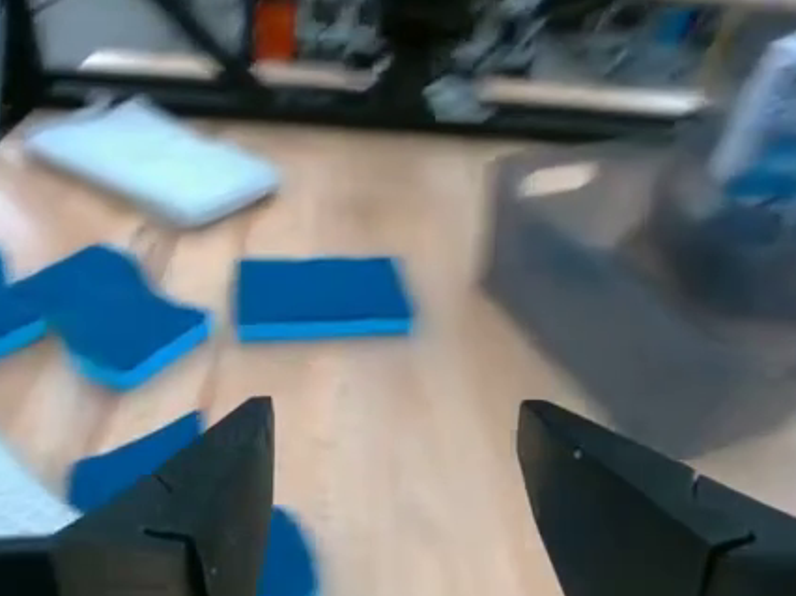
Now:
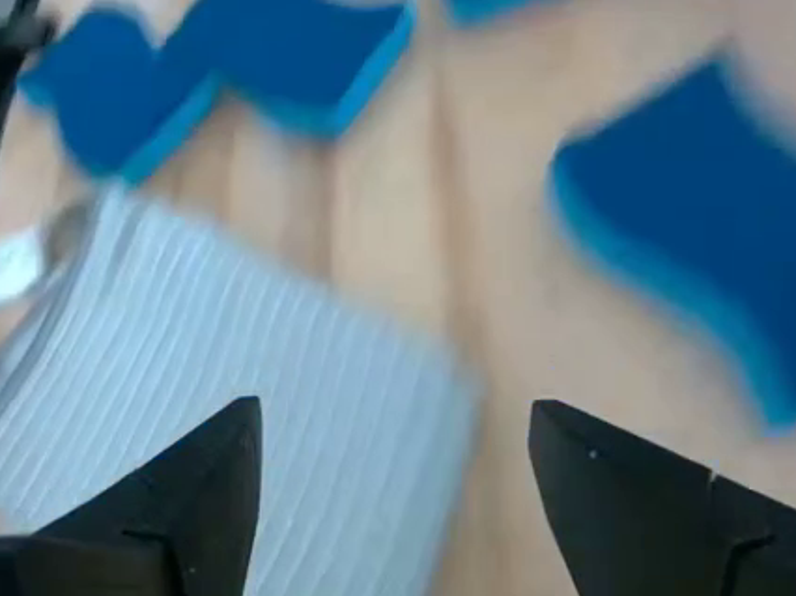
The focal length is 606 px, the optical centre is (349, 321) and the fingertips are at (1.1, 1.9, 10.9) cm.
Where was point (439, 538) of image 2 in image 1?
out of view
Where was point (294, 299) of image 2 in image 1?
[38, 503]
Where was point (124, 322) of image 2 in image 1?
out of view
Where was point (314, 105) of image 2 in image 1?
[115, 364]
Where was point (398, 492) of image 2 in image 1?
out of view
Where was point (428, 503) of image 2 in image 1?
out of view
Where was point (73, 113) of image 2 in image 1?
out of view
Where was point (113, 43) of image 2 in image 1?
out of view
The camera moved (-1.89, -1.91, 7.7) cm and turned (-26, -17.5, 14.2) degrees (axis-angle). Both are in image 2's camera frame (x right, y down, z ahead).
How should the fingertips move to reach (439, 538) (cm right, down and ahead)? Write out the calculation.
Match in image 1: out of view, so can't triangulate
Estimated depth: about 16.2 cm
Right of the camera = (x - centre x) * depth / focal length = (439 - 349) * 16.2 / 606 = 2.4 cm
Down from the camera = (y - centre y) * depth / focal length = (538 - 321) * 16.2 / 606 = 5.8 cm
From the fingertips = (right, down, depth) - fingertips = (2.4, 5.8, 16.2) - (1.1, 1.9, 10.9) = (1.3, 3.9, 5.3) cm
Between the fingers? no
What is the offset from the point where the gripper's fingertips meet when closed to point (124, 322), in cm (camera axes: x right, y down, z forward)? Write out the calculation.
Match in image 1: out of view, so can't triangulate
Estimated depth: about 20.4 cm
Right of the camera = (x - centre x) * depth / focal length = (124 - 349) * 20.4 / 606 = -7.6 cm
Down from the camera = (y - centre y) * depth / focal length = (322 - 321) * 20.4 / 606 = 0.0 cm
From the fingertips = (right, down, depth) - fingertips = (-7.6, 0.0, 20.4) - (1.1, 1.9, 10.9) = (-8.7, -1.9, 9.5) cm
Between the fingers? no
